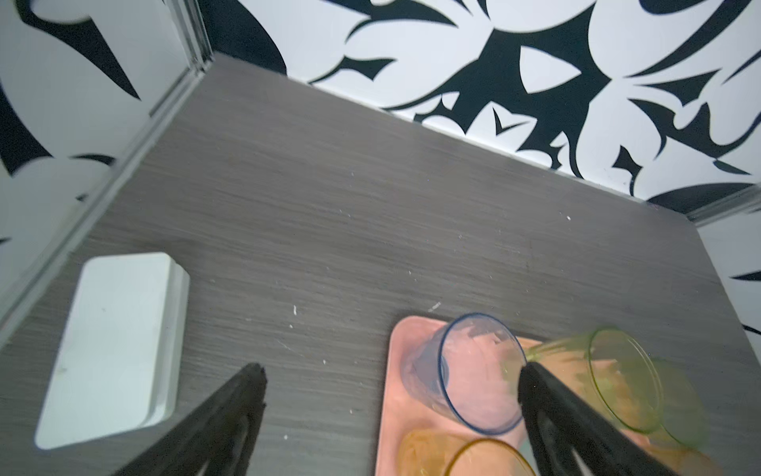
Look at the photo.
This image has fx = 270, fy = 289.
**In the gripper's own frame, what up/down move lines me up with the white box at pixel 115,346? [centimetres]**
down: 9.9 centimetres

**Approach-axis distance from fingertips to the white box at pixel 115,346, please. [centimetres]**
approx. 10.2 centimetres

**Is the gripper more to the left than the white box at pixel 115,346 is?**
no

